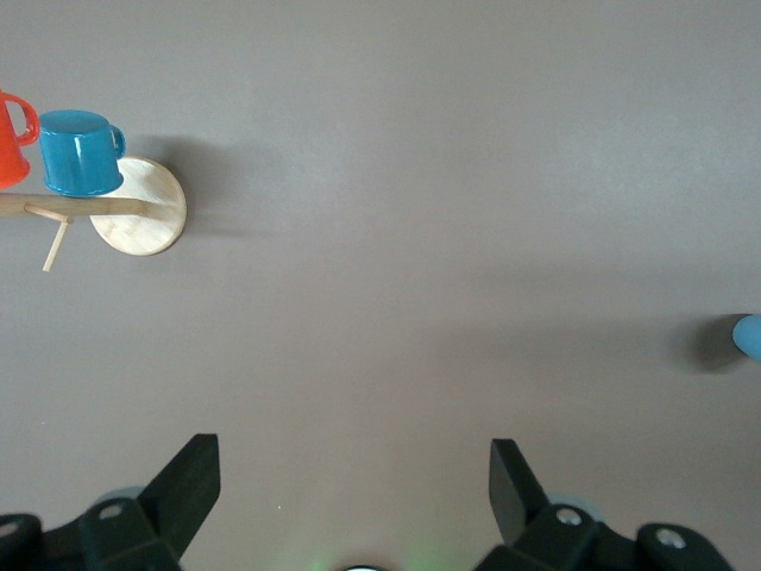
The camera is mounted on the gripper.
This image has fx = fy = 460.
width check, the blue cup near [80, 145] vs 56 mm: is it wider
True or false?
True
